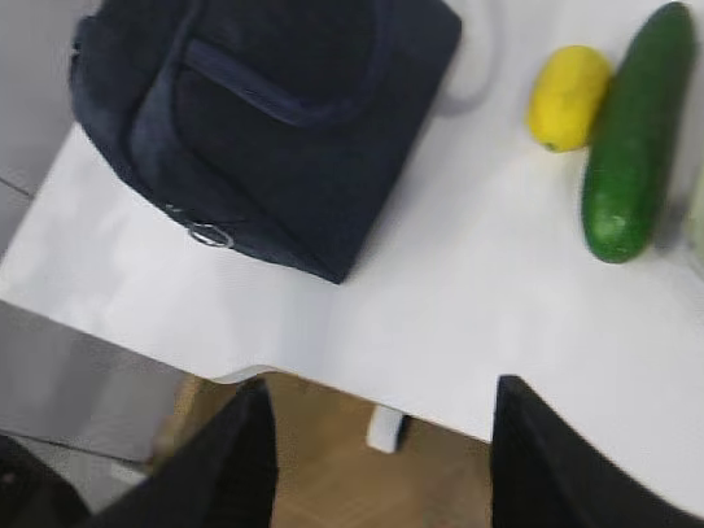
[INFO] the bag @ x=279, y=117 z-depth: 37.1 centimetres
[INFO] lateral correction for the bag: Left
